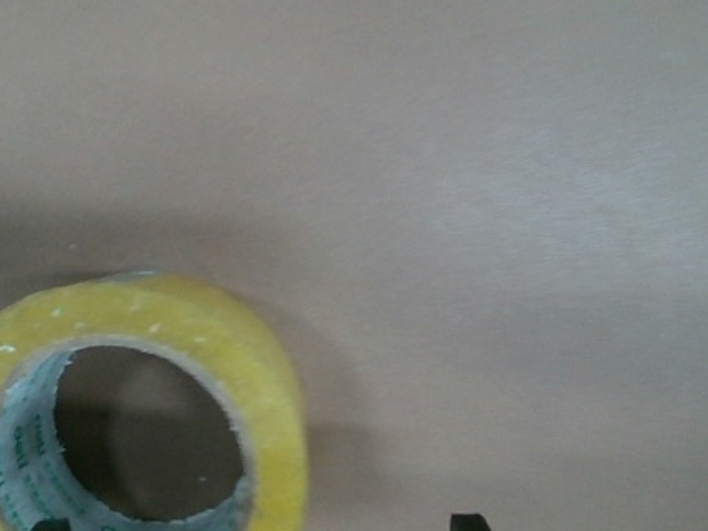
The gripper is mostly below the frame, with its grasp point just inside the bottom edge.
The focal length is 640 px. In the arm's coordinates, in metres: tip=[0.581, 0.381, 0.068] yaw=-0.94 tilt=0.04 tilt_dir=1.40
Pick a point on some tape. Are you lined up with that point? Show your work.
Tape: pixel (267, 442)
Spot straight below the gripper: (268, 499)
Offset right in the image ≈ 0.000 m
Offset up in the image ≈ 0.016 m
Image right, in the arm's axes = (cos(yaw), sin(yaw)) = (cos(-0.94), sin(-0.94)) = (0.590, -0.808)
Image up, in the arm's axes = (-sin(yaw), cos(yaw)) = (0.808, 0.590)
Move = offset right × image right + offset up × image up = 0.000 × (0.590, -0.808) + 0.016 × (0.808, 0.590) = (0.013, 0.009) m
Target = tip + move = (0.581, 0.381) + (0.013, 0.009) = (0.594, 0.390) m
Distance to move = √(0.013² + 0.009²) = 0.016 m
Lined up (within 0.02 m)? 0.016 < 0.02, so yes
